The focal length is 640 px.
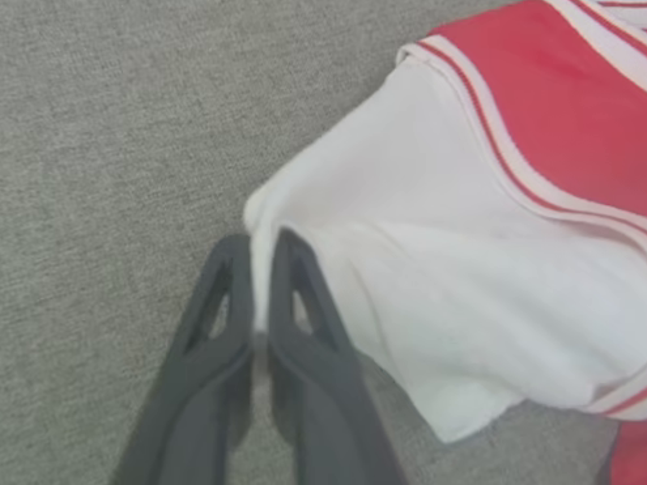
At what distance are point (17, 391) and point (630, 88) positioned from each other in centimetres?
22.1

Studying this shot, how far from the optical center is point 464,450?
0.188 m

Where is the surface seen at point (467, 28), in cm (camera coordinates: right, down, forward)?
(4.8, -7.3, 21.5)

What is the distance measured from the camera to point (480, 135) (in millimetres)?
191

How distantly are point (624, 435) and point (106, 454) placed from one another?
0.151 meters

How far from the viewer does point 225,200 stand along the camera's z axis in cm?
18.9

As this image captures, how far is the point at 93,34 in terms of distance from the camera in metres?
0.197

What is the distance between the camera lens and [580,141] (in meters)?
0.211

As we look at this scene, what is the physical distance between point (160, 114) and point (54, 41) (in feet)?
0.136

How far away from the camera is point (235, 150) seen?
0.641ft

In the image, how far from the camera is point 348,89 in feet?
0.699

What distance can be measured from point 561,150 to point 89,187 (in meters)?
0.145

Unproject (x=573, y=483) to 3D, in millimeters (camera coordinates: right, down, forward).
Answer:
(73, 71, 195)

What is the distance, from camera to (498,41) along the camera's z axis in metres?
0.217

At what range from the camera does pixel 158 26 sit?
8.01 inches

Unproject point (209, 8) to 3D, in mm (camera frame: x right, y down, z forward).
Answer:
(-38, -79, 211)
